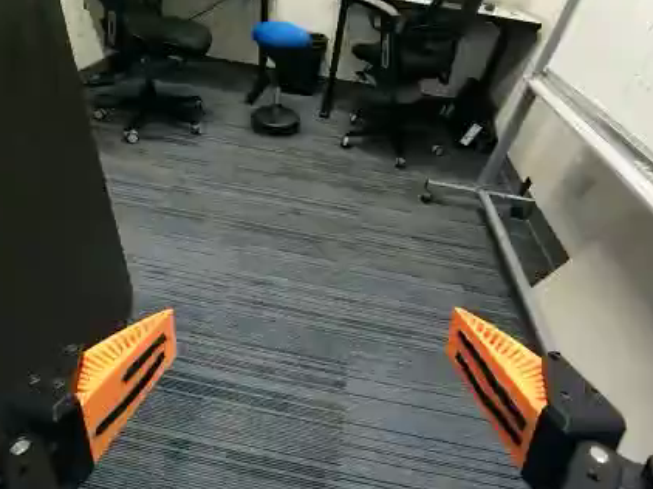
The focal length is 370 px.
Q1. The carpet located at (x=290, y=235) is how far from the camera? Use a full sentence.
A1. The distance from the camera to the carpet located at (x=290, y=235) is 1.60 m.

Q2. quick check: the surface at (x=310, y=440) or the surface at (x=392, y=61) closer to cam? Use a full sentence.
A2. When the surface at (x=310, y=440) and the surface at (x=392, y=61) are compared by distance to the camera, the closer is the surface at (x=310, y=440).

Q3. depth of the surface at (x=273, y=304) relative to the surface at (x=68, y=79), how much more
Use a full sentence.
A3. Compared with the surface at (x=68, y=79), the surface at (x=273, y=304) is farther from the lens by 0.60 m.

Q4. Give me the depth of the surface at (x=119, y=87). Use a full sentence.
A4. The surface at (x=119, y=87) has a depth from the camera of 2.46 m.

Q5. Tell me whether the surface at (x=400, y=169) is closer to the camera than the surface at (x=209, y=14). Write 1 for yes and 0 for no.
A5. 1

